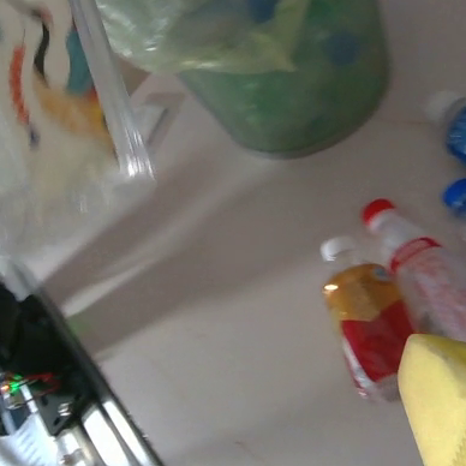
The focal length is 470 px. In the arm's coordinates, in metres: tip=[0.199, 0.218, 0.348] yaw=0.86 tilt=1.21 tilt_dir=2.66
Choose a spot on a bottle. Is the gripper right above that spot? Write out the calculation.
Bottle: at (365, 314)
Where the gripper would land: below the image
Error right in the image: about -0.008 m
Error up in the image: about 0.115 m
Image right, in the arm's axes = (cos(yaw), sin(yaw)) = (cos(0.86), sin(0.86)) = (0.652, 0.758)
Image up, in the arm's axes = (-sin(yaw), cos(yaw)) = (-0.758, 0.652)
Move = error right * image right + error up * image up = -0.008 * (0.652, 0.758) + 0.115 * (-0.758, 0.652) = (-0.092, 0.069) m
Goal = tip + move = (0.199, 0.218) + (-0.092, 0.069) = (0.107, 0.287) m
Distance to move = sqrt((-0.092)^2 + 0.069^2) = 0.115 m
Lined up (within 0.02 m)? 0.115 >= 0.02, so no
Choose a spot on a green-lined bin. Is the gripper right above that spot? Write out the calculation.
Green-lined bin: at (298, 33)
Where the gripper would land: below the image
Error right in the image: about 0.015 m
Error up in the image: about 0.314 m
Image right, in the arm's axes = (cos(yaw), sin(yaw)) = (cos(0.86), sin(0.86)) = (0.652, 0.758)
Image up, in the arm's axes = (-sin(yaw), cos(yaw)) = (-0.758, 0.652)
Move = error right * image right + error up * image up = 0.015 * (0.652, 0.758) + 0.314 * (-0.758, 0.652) = (-0.228, 0.216) m
Goal = tip + move = (0.199, 0.218) + (-0.228, 0.216) = (-0.029, 0.434) m
Distance to move = sqrt((-0.228)^2 + 0.216^2) = 0.314 m
Lined up (within 0.02 m)? 0.314 >= 0.02, so no
